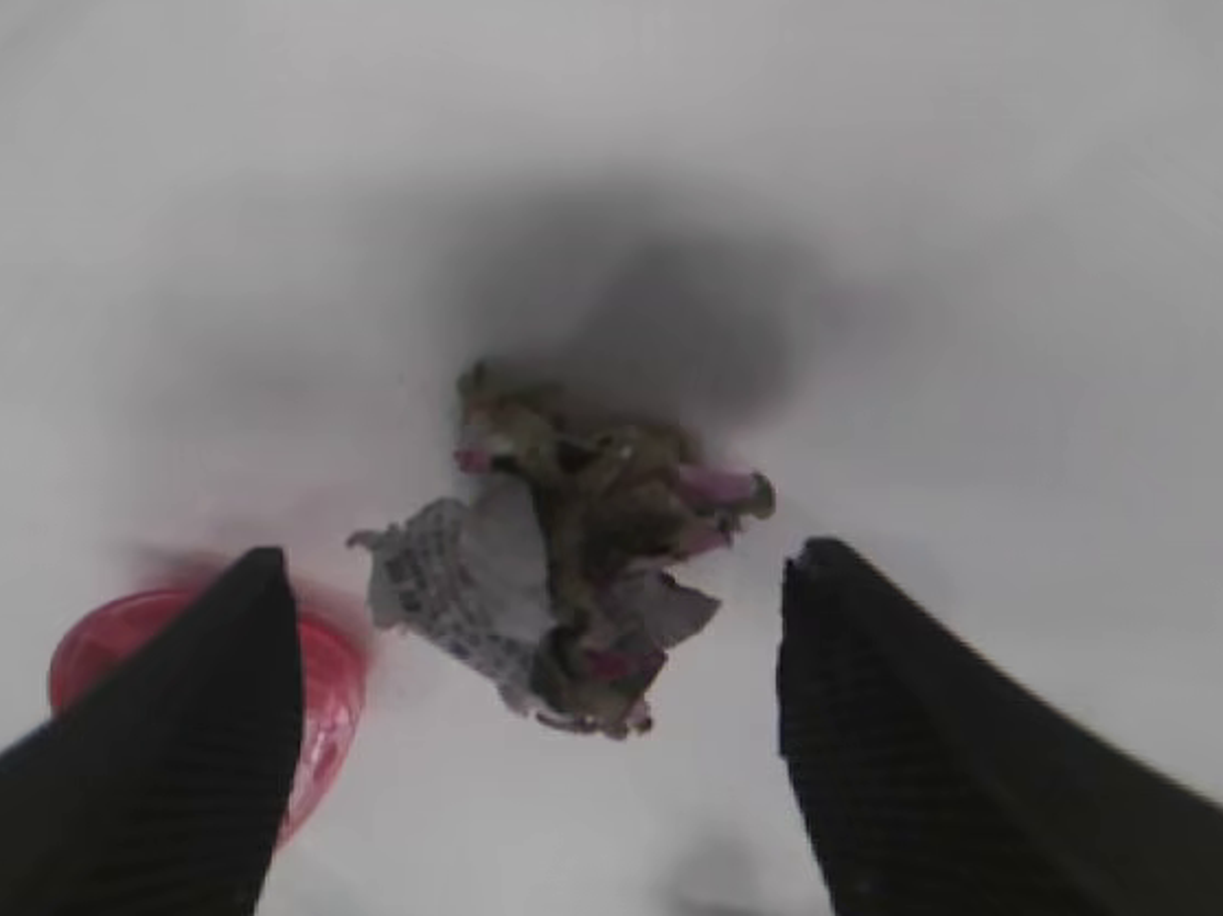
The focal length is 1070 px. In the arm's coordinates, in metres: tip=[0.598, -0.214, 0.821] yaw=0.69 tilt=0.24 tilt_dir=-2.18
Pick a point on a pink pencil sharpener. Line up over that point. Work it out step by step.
Pink pencil sharpener: pixel (332, 697)
Spot straight below the gripper: (533, 575)
Offset right in the image: about -0.032 m
Offset up in the image: about -0.037 m
Image right, in the arm's axes = (cos(yaw), sin(yaw)) = (cos(0.69), sin(0.69)) = (0.771, 0.637)
Image up, in the arm's axes = (-sin(yaw), cos(yaw)) = (-0.637, 0.771)
Move = offset right * image right + offset up * image up = -0.032 * (0.771, 0.637) + (-0.037) * (-0.637, 0.771) = (-0.001, -0.049) m
Target = tip + move = (0.598, -0.214) + (-0.001, -0.049) = (0.597, -0.263) m
Distance to move = sqrt((-0.001)^2 + (-0.049)^2) = 0.049 m
Lined up before moving (within 0.02 m)? 0.049 >= 0.02, so no
